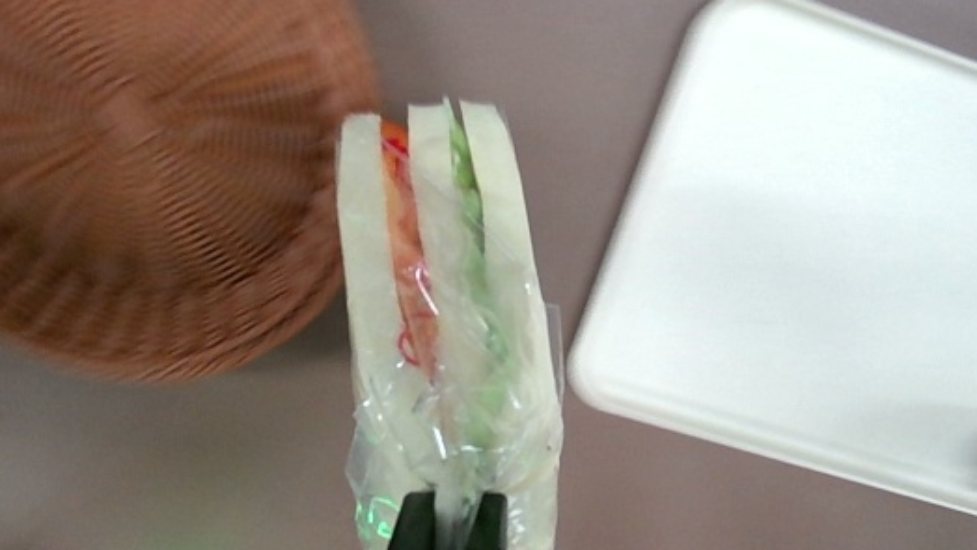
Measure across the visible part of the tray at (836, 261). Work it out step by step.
Physical span ≈ 27.7 cm
Edges: (844, 479), (965, 58)
Span in pixels = √((965 − 844)² + (479 − 58)²) = 438 px
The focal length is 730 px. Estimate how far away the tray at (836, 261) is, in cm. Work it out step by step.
Depth = focal length × physical span / span in pixels = 730 × 27.7 / 438 = 46.2 cm
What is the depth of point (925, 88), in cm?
40.3
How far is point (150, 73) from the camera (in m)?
0.397
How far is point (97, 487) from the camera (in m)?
0.516
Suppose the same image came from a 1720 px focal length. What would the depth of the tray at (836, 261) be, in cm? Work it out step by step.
Depth = focal length × physical span / span in pixels = 1720 × 27.7 / 438 = 108.8 cm
